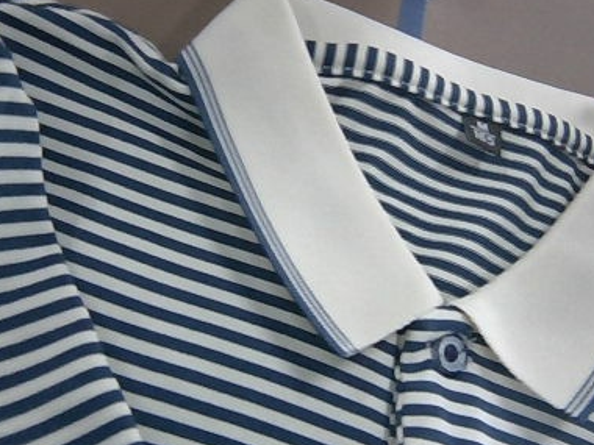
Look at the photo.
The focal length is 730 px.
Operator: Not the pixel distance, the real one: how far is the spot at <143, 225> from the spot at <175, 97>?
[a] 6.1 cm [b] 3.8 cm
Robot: [b] 3.8 cm
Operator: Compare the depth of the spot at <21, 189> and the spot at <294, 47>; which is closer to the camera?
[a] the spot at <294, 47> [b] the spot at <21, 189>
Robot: [b] the spot at <21, 189>
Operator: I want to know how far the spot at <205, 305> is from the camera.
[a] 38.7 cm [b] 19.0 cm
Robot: [b] 19.0 cm
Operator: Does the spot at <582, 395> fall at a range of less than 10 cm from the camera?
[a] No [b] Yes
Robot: [a] No
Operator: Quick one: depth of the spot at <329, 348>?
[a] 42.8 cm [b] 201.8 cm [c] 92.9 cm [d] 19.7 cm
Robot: [d] 19.7 cm
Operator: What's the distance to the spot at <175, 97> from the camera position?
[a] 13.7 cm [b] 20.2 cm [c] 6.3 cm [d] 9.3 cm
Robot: [b] 20.2 cm
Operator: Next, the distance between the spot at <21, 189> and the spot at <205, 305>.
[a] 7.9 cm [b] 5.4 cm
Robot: [b] 5.4 cm
